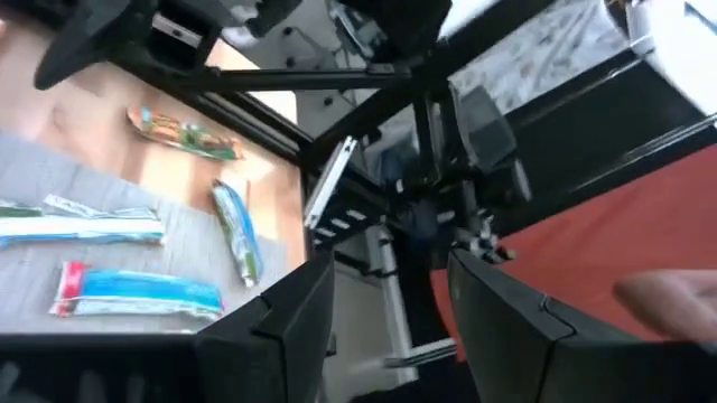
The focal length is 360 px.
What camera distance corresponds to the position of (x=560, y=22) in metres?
2.215

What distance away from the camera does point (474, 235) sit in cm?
61.3

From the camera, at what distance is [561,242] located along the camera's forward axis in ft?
5.269

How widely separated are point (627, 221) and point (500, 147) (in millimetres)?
785

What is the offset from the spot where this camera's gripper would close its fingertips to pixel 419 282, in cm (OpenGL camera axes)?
(31.3, -41.1, -191.3)

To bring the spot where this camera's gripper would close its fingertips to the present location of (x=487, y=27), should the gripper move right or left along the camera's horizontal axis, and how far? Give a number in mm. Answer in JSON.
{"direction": "right", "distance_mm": 142}

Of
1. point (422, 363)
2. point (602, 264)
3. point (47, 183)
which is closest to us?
point (47, 183)

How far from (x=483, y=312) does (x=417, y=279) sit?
2025mm

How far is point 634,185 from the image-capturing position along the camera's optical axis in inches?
60.03

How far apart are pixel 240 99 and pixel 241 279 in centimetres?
27.8

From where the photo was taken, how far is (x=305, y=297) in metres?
0.074

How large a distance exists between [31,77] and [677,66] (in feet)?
8.592

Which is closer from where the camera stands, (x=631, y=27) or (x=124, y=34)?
(x=124, y=34)

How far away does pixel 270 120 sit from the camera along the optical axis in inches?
23.13

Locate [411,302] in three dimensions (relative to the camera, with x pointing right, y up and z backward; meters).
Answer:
(0.276, -0.534, -1.992)

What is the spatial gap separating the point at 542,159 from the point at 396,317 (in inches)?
46.07

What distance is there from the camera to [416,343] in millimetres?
1857

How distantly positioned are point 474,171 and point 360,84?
0.282 m

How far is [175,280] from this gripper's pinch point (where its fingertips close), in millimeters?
306

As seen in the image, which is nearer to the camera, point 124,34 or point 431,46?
point 124,34

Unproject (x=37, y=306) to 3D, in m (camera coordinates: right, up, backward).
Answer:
(-0.240, -0.075, -0.266)

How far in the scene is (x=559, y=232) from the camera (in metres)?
1.634

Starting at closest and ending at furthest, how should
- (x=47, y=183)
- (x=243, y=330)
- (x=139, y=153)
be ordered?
(x=243, y=330) → (x=47, y=183) → (x=139, y=153)

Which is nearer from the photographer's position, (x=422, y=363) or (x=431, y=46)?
(x=431, y=46)

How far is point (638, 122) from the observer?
1722 mm

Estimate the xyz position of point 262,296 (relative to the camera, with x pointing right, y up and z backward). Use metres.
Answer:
(-0.021, -0.019, -0.075)

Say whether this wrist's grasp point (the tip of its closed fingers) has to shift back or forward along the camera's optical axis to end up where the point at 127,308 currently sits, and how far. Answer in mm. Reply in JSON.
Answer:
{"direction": "forward", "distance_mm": 196}
